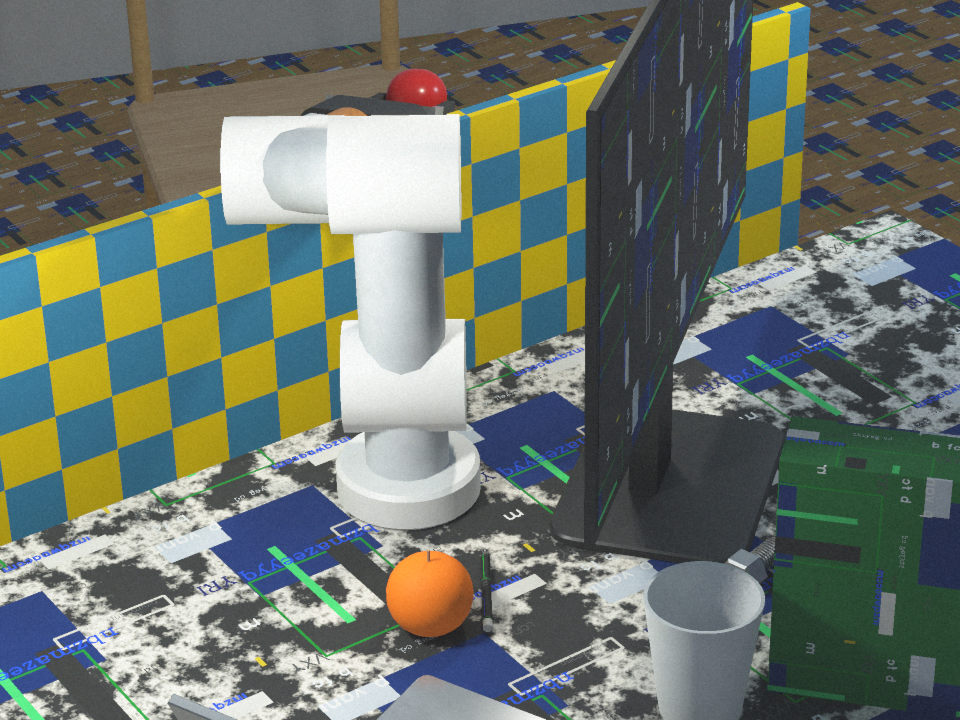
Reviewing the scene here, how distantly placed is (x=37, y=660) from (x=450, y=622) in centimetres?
32.8

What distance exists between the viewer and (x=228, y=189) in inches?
85.79

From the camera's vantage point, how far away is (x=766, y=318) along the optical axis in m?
2.456

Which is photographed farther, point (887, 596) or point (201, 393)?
point (201, 393)

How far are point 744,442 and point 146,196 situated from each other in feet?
6.028

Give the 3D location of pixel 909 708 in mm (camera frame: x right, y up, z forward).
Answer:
(327, -265, 1945)

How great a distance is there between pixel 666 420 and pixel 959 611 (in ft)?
1.243

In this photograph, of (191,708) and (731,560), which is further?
(731,560)

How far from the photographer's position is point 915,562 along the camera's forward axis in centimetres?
187.6

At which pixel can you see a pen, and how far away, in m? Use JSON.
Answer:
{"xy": [486, 592], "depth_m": 2.074}

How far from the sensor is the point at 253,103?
380.9 cm

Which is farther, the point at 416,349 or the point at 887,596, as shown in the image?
the point at 416,349

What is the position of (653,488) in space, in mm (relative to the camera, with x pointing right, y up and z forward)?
(148, -110, 2185)

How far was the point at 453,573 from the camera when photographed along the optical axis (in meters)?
2.011

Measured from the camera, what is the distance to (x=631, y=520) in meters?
2.154

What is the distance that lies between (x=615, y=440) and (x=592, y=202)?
24.2 cm

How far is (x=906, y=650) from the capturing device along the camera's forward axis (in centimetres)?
191.8

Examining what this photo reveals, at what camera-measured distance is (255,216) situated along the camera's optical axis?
220.0 centimetres
